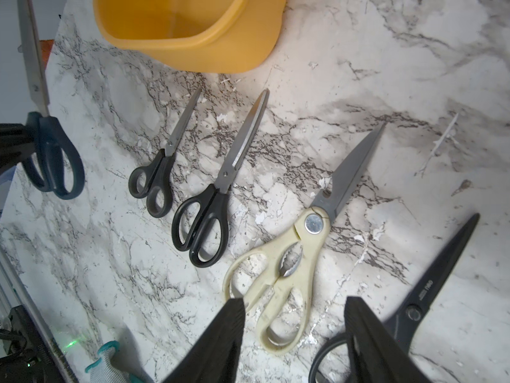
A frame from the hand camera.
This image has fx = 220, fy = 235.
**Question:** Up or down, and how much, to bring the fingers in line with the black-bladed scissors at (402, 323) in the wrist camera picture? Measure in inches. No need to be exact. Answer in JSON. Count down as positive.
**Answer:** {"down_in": 2}

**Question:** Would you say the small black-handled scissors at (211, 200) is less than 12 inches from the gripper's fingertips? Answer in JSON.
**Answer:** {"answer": true}

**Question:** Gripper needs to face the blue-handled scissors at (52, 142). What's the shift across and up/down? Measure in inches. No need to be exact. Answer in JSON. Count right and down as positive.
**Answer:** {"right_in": -8, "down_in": -2}

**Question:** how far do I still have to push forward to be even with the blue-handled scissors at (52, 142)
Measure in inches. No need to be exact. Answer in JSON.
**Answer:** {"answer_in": 4}

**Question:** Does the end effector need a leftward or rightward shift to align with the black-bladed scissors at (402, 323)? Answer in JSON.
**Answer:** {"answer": "right"}

